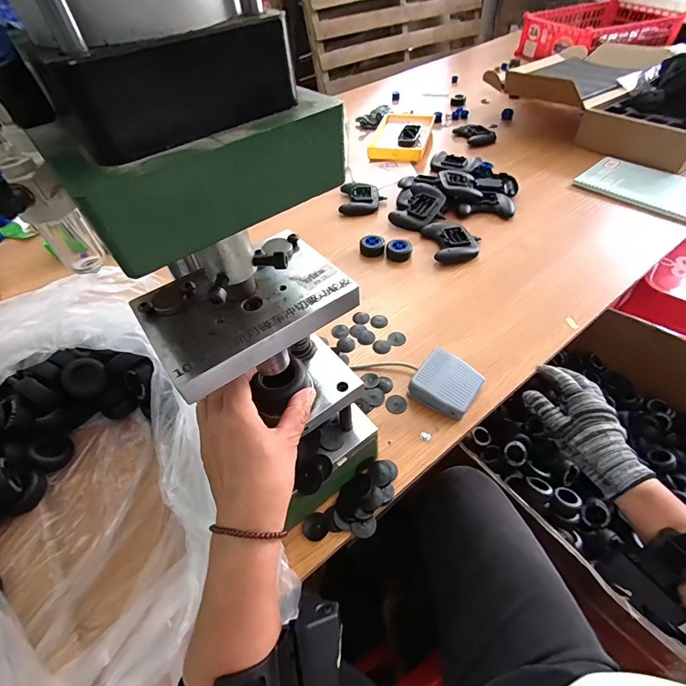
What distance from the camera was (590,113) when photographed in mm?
1045

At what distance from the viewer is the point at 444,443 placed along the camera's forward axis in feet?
1.625

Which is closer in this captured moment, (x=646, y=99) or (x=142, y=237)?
(x=142, y=237)

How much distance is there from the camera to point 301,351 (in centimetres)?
39.1

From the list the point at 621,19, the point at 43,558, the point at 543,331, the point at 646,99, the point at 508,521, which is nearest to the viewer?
the point at 43,558

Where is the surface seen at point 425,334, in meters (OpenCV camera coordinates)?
(0.141, -0.014, 0.633)

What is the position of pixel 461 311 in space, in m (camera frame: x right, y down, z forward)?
(0.216, -0.058, 0.675)

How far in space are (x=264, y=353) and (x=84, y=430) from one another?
1.514ft

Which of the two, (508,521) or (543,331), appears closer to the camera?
(508,521)

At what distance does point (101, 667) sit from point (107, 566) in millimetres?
93

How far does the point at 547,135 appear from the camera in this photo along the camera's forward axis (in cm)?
121.3

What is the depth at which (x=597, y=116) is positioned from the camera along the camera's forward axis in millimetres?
1035

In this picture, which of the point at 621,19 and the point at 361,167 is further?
the point at 621,19

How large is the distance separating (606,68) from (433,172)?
2.790ft

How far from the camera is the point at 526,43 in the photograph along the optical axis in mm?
1755

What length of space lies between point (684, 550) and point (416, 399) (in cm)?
30.5

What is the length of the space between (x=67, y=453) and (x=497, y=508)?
0.617 metres

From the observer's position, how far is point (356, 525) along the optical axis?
0.426 meters

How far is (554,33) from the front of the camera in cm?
160.0

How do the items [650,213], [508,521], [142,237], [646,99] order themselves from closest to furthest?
[142,237], [508,521], [650,213], [646,99]

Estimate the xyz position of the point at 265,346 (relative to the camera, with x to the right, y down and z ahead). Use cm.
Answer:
(-5.1, 0.2, 24.1)

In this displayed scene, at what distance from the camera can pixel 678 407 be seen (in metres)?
0.927

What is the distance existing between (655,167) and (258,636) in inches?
53.65
